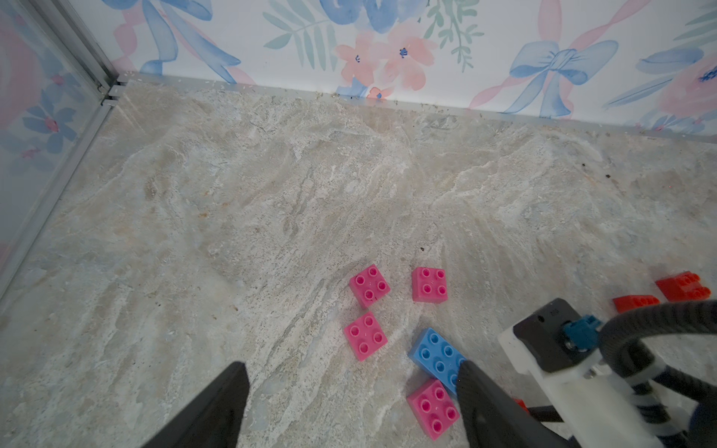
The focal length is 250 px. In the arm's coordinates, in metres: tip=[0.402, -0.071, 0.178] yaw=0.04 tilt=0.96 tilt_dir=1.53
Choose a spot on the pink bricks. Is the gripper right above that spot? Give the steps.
Pink bricks: at (365, 336)
Spot straight below the gripper: (334, 370)
Offset right in the picture: about 0.027 m
Offset up in the picture: about 0.026 m
Picture right, in the arm's axes = (cos(yaw), sin(yaw)) = (cos(0.04), sin(0.04)) = (0.999, 0.040)
Picture up, in the arm's axes = (-sin(yaw), cos(yaw)) = (-0.040, 0.999)
Move = offset right * picture right + offset up * picture up = 0.027 * (0.999, 0.040) + 0.026 * (-0.040, 0.999) = (0.026, 0.027) m
Goal = tip + move = (0.402, -0.071) + (0.026, 0.027) = (0.428, -0.044) m
Length of the move = sqrt(0.026^2 + 0.027^2) = 0.037 m
Lined up (within 0.02 m)? 0.037 >= 0.02, so no
